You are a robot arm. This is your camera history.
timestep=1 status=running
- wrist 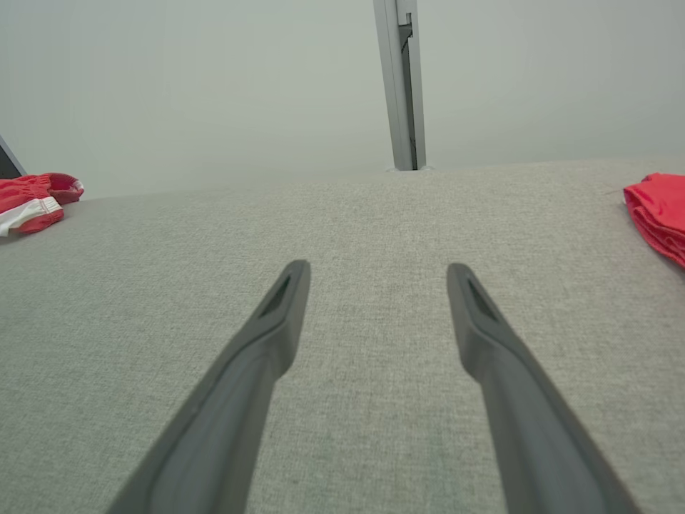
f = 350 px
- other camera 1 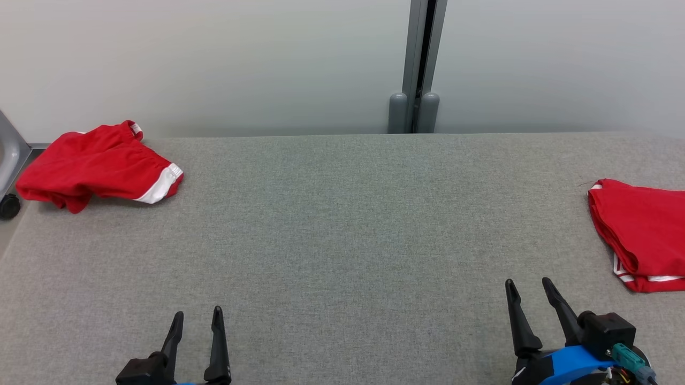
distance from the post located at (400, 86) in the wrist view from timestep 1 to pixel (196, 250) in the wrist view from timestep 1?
Approximately 476 millimeters
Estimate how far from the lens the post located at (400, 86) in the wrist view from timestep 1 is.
Approximately 609 millimeters
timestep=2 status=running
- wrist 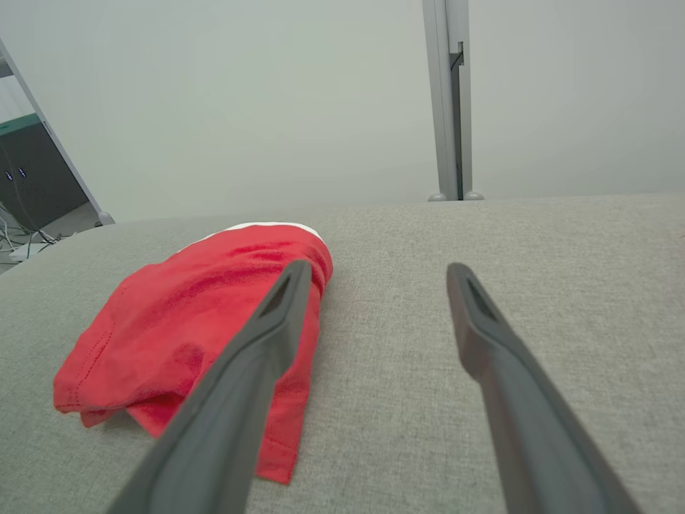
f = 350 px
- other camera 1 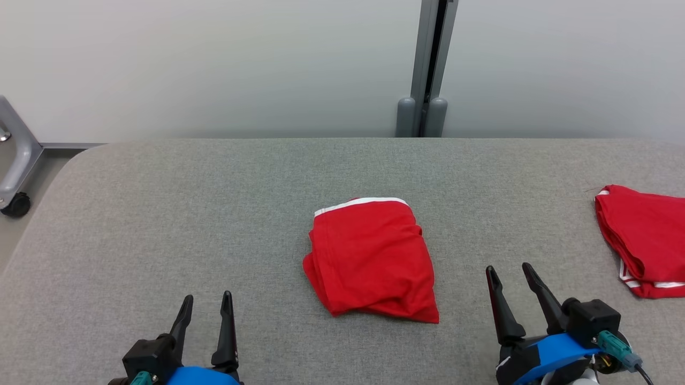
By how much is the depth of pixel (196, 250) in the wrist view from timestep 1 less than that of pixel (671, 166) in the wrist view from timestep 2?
186 millimeters
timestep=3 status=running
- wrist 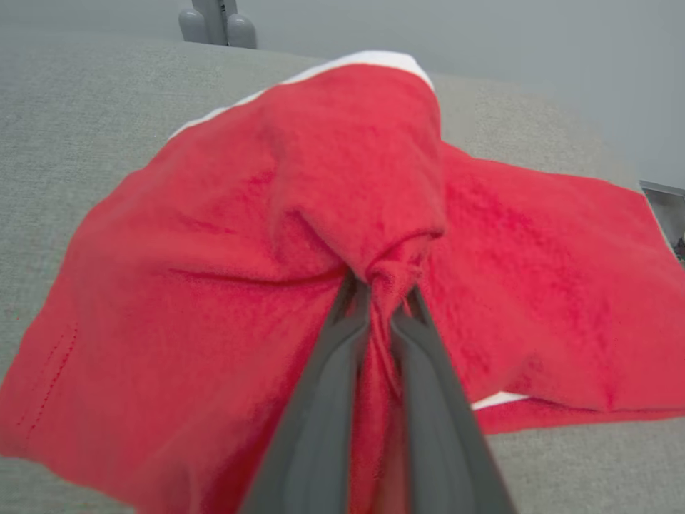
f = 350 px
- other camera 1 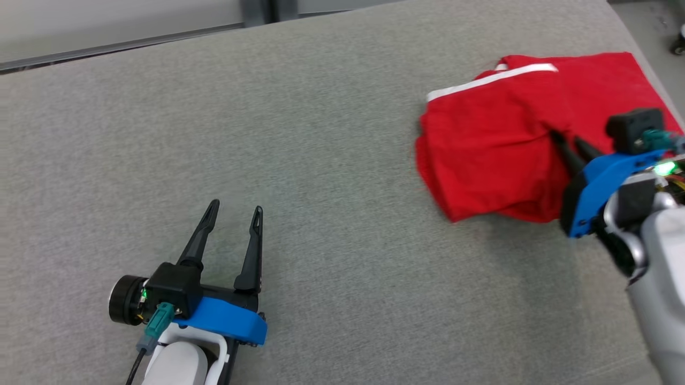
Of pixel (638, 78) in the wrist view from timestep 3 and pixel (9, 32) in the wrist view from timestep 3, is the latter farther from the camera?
No
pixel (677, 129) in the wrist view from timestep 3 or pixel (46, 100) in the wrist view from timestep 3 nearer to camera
Pixel (46, 100) in the wrist view from timestep 3
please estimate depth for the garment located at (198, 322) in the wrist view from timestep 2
Approximately 196 millimeters
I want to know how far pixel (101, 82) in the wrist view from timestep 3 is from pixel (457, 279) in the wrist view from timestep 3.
Approximately 240 millimeters
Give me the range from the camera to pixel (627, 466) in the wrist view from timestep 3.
Approximately 142 millimeters
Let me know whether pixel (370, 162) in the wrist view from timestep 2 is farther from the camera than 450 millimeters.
Yes
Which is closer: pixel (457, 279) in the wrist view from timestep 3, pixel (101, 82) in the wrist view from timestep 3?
Pixel (457, 279) in the wrist view from timestep 3
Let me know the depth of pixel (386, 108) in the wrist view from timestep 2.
Approximately 629 millimeters
